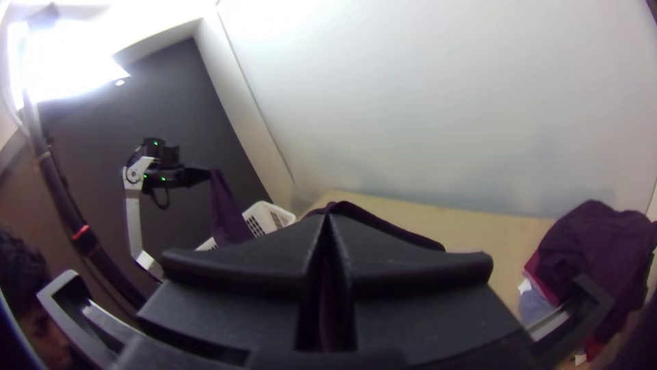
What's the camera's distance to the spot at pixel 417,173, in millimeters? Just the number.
827
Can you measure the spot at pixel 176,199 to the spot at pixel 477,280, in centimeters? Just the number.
181.5
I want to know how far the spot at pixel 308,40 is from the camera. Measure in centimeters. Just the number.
83.6
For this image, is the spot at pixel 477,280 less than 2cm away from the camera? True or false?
false
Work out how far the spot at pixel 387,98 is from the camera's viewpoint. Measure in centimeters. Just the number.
75.5
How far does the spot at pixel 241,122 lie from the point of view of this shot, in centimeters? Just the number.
161.7
